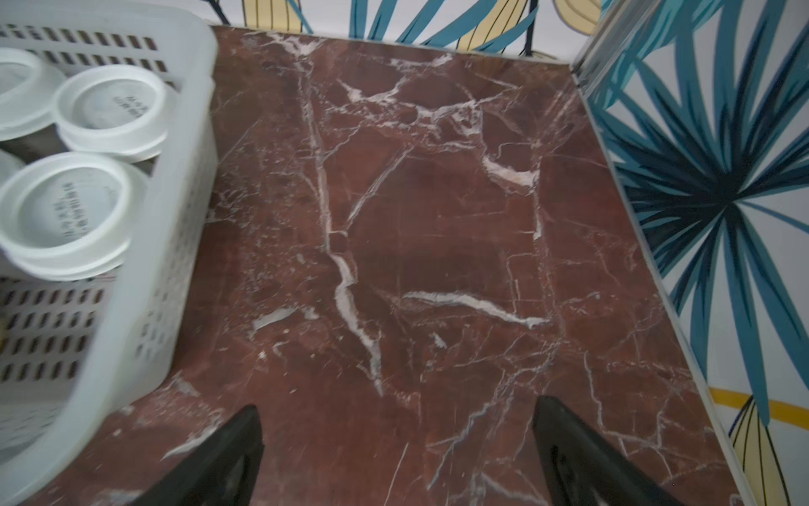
Please state the horizontal and vertical adjustment that aligns the gripper's axis with the basket at 175,219. In m, please. A rough figure will do. Leave out the unit. Count right and up as positive.
(-0.11, 0.04)
What's the remaining forward stroke to the basket at 175,219 (m)? A rough figure will do. Leave out the unit.
0.07
